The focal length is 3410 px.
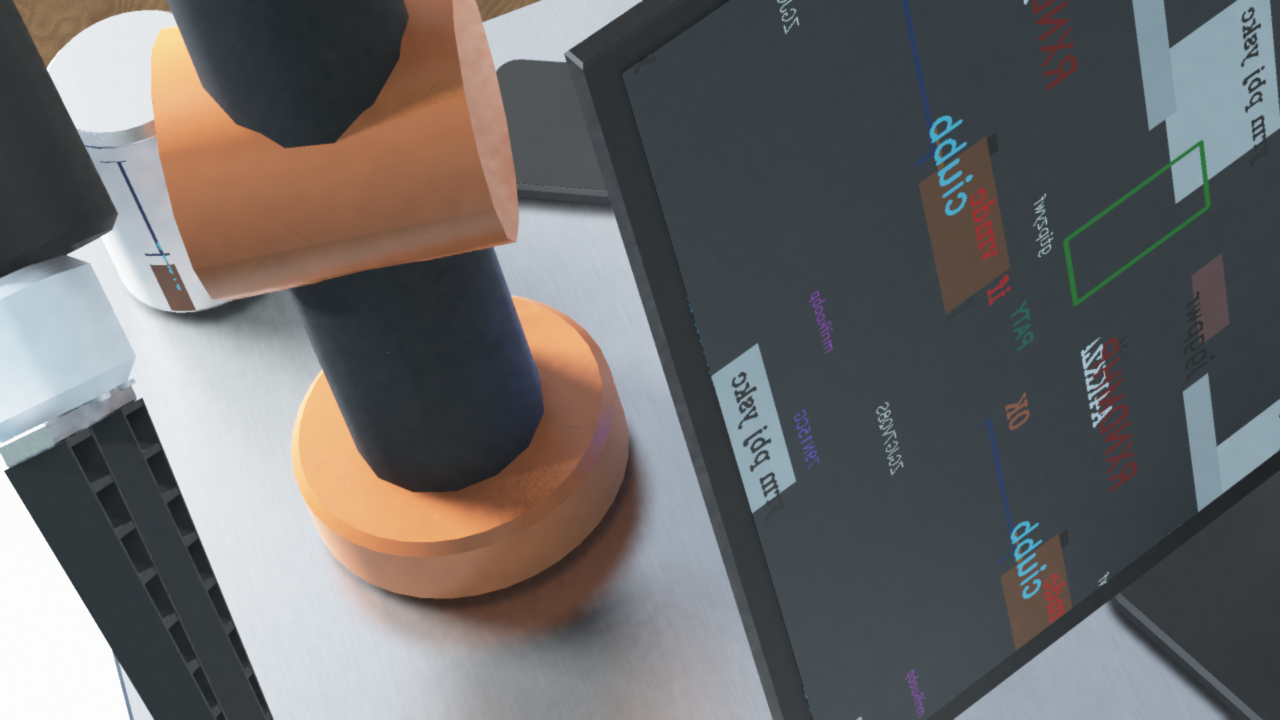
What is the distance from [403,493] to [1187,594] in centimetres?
29.4

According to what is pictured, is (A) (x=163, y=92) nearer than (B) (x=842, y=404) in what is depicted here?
No

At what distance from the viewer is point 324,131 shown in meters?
1.133

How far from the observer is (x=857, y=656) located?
1015 millimetres

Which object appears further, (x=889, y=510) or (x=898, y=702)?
(x=898, y=702)

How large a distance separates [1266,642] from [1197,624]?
0.083 feet

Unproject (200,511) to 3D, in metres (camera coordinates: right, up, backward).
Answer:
(-0.173, -0.060, -1.345)

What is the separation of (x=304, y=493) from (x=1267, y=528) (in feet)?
1.182

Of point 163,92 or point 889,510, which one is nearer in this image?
point 889,510

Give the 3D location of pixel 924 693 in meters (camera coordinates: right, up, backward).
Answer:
(0.087, -0.103, -1.050)

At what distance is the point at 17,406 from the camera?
84.4cm

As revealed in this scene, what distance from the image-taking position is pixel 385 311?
120.0 cm

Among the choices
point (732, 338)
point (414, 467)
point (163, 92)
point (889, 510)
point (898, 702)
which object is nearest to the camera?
point (732, 338)

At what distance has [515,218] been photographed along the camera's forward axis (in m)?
1.198

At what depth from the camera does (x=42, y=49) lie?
1883 mm

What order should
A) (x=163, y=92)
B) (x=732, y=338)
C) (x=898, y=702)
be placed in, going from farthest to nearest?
(x=163, y=92), (x=898, y=702), (x=732, y=338)

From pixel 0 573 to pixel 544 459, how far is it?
1077 mm

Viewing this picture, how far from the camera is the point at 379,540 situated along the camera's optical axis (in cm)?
127.4

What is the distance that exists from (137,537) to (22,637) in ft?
4.644

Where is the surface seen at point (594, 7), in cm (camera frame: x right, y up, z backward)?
(-2.0, 15.3, -147.9)

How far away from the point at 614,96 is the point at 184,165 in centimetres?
36.1

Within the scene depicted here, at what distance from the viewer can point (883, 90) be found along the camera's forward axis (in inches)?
34.27

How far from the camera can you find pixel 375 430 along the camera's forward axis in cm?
126.0
